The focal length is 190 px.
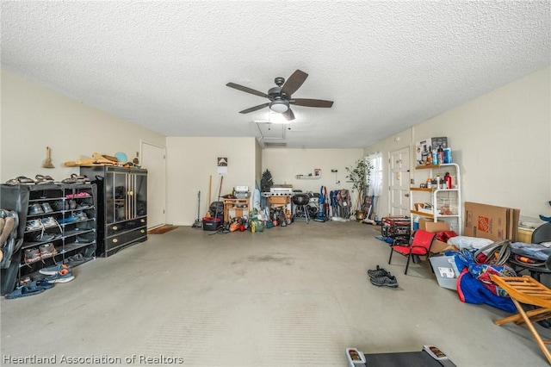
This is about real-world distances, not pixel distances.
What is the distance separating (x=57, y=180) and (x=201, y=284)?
281 centimetres

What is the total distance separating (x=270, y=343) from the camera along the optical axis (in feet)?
5.08

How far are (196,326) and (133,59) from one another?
2.78 meters

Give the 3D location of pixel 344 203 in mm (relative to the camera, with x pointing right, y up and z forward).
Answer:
(2468, -720, 6887)

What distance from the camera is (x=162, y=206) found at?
215 inches

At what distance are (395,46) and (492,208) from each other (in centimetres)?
261

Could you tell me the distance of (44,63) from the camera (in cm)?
219

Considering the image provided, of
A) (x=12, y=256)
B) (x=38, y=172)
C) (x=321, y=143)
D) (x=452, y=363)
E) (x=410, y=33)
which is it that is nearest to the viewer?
(x=452, y=363)

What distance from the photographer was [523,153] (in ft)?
8.01

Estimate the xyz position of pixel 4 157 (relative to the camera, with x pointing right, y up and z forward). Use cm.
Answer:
(-331, 32, 236)

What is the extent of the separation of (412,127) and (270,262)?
14.6ft

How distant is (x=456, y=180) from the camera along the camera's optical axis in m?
3.32

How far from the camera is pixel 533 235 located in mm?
2117

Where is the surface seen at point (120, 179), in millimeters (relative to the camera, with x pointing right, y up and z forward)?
(-2908, 72, 3619)

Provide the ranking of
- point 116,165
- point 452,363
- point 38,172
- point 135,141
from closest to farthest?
point 452,363
point 38,172
point 116,165
point 135,141

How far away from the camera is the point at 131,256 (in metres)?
3.32

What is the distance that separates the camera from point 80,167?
3279 mm

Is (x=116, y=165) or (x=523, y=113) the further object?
(x=116, y=165)

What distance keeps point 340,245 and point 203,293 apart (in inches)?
109

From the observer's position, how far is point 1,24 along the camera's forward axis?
1.63 m

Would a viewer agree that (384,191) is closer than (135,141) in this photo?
No

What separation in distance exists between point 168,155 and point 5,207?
3571 mm

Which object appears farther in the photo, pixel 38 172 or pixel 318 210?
pixel 318 210
